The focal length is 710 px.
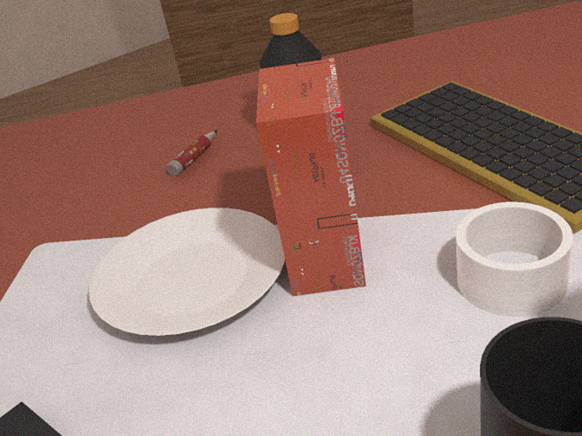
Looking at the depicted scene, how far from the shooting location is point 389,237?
2.184 feet

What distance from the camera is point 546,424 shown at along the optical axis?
0.460 meters

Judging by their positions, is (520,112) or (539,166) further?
(520,112)

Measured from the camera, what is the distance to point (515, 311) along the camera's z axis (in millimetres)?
552

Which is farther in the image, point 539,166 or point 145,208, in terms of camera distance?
point 145,208

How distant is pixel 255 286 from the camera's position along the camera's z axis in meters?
0.618

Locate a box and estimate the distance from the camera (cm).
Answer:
(310, 176), 54.9 cm

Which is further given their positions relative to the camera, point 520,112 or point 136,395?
point 520,112

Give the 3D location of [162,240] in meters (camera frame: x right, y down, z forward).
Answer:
(-0.126, 0.023, 0.703)

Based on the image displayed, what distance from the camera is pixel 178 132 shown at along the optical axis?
3.003 ft

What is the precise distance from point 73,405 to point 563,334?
14.47 inches

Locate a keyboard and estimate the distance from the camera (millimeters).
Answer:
[520, 152], 718 millimeters

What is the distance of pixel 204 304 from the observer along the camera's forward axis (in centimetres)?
62.4

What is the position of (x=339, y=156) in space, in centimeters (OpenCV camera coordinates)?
(3.7, -4.7, 53.9)

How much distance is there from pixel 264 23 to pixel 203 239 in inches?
55.98

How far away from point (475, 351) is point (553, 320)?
13.3 cm

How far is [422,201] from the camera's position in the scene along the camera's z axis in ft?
2.316

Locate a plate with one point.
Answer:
[186, 272]

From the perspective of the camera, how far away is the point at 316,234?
1.905 feet

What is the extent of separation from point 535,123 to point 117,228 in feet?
1.518
